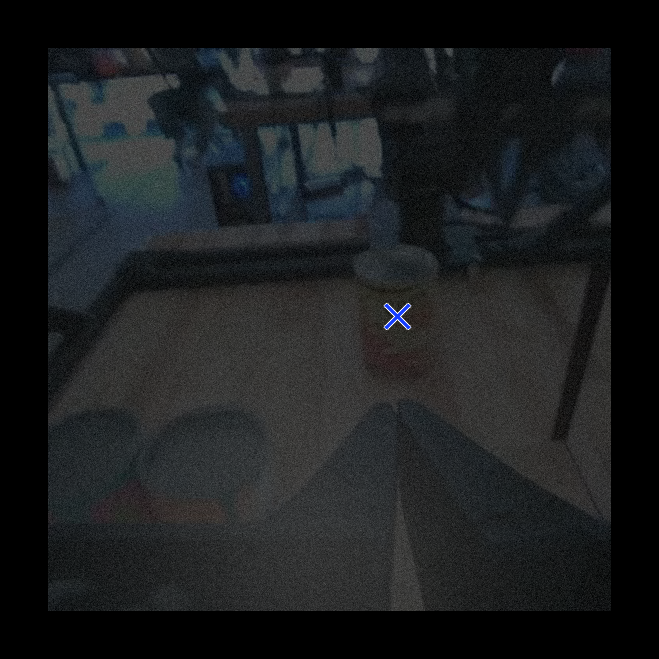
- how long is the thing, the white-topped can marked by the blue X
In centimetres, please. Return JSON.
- {"answer_cm": 11.1}
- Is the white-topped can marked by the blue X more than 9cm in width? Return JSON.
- {"answer": false}
